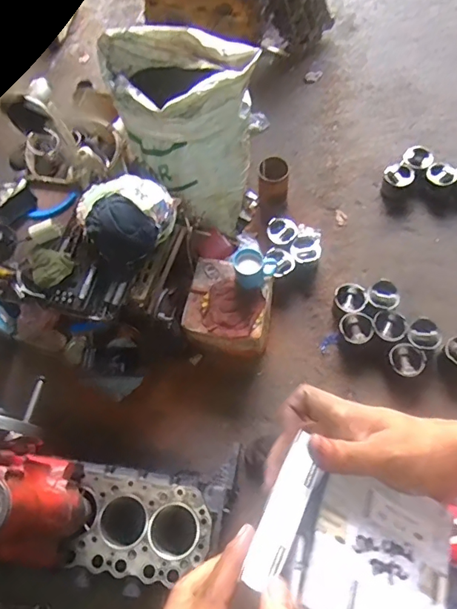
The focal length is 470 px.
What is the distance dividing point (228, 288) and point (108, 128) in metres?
0.651

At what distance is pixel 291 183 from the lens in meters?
1.637

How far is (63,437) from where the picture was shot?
1.318 m

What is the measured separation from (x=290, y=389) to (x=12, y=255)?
2.673 ft

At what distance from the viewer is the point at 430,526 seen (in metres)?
0.317

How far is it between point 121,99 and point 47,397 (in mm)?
859

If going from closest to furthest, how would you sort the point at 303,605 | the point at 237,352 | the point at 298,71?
the point at 303,605
the point at 237,352
the point at 298,71

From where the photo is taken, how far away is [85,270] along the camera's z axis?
1.099 metres

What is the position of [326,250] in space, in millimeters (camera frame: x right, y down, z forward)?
(317, -173, 1498)

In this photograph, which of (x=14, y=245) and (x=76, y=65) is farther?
(x=76, y=65)

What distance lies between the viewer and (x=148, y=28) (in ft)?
4.047

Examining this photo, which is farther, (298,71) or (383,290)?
(298,71)

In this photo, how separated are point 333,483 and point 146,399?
1097 mm

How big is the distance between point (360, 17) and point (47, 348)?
1844 millimetres

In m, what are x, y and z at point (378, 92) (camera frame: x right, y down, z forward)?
(0.575, -0.815, 1.784)

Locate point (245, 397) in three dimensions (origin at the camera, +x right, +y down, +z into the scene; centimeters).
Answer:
(4.9, 26.4, 132.1)

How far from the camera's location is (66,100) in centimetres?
187.2

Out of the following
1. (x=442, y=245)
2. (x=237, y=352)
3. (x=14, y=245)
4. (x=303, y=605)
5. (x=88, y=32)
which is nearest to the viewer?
(x=303, y=605)

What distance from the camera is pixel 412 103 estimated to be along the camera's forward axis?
5.793ft

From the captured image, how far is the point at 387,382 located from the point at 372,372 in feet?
0.159

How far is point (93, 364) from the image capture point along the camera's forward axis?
1224mm

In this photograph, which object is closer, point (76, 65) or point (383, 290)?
point (383, 290)

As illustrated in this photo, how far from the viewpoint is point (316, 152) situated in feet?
5.542
